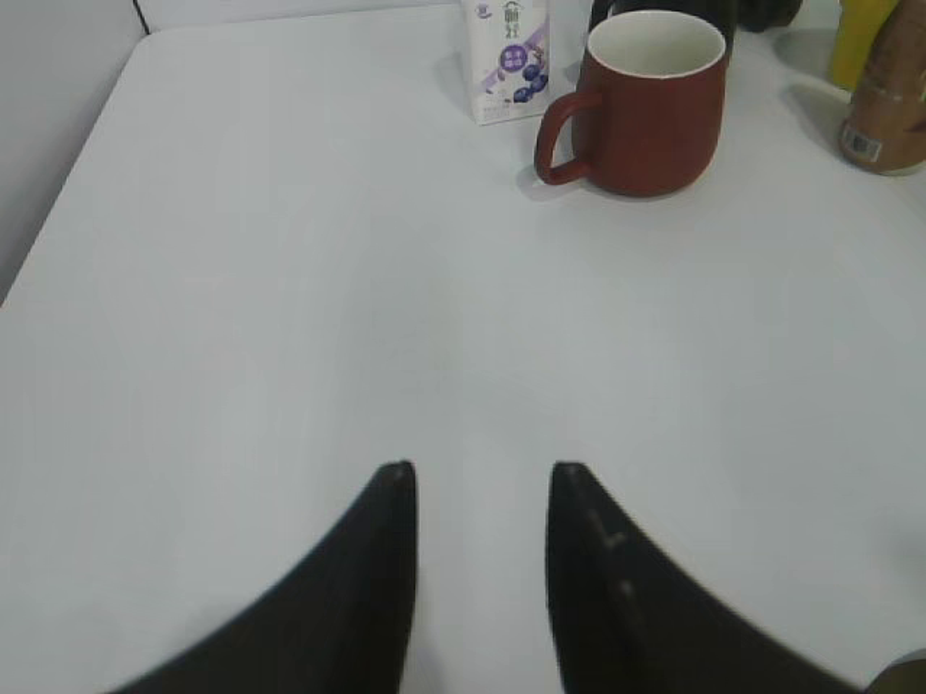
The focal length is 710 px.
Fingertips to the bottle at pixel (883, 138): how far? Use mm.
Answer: Approximately 420 millimeters.
